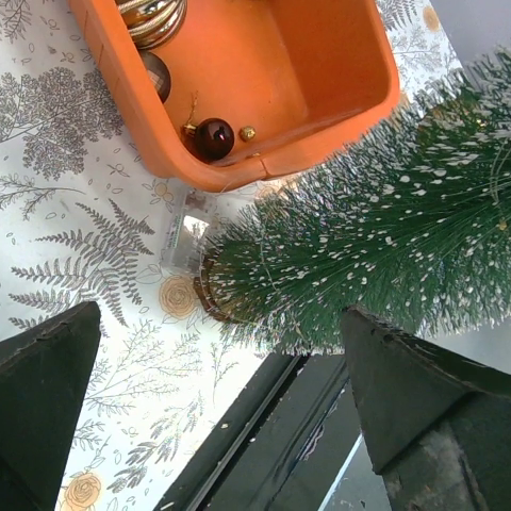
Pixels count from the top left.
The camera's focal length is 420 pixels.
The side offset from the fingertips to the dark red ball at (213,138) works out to 0.8 centimeters left.
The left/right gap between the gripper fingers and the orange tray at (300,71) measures 8.6 centimeters right.
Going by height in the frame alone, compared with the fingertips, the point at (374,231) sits higher.
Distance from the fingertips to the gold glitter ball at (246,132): 31.1 centimeters.
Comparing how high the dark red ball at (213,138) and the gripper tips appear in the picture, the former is higher.
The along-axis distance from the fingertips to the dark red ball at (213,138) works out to 24.2 centimeters.
